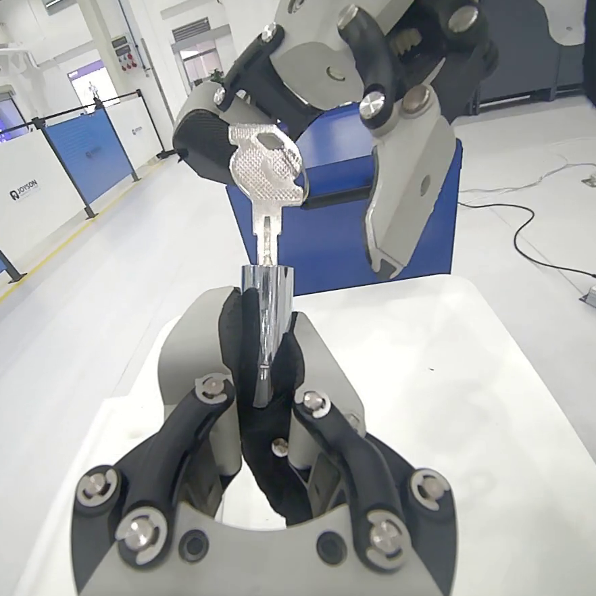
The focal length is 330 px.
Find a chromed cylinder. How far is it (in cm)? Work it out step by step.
Position in the image: (273, 282)
Opposite edges: (267, 265), (267, 403)
Size in the image = 403 - 265 = 138 px
Actual size ≈ 4.7 cm
Distance = focal length × actual size / size in the image = 330 × 4.7 / 138 = 11.2 cm
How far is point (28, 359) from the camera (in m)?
1.868
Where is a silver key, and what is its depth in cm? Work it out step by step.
Position in the image: (267, 161)
Opposite edges: (246, 195), (304, 190)
Size in the image = √((304 - 246)² + (195 - 190)²) = 58 px
Actual size ≈ 2.1 cm
Distance = focal length × actual size / size in the image = 330 × 2.1 / 58 = 11.9 cm
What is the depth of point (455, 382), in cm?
41.0
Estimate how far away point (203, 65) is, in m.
5.474
